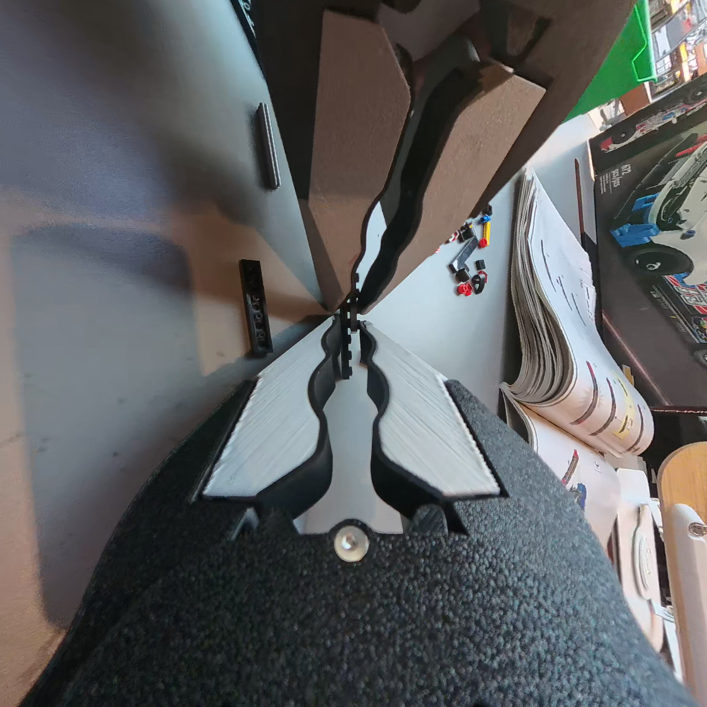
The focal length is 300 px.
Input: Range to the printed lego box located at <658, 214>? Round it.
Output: ~41 centimeters.
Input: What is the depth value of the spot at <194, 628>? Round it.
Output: ~4 centimeters.
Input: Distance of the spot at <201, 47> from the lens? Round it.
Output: ~13 centimeters.
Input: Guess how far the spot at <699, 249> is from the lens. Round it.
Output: ~37 centimeters.
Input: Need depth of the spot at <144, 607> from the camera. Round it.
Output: ~4 centimeters.
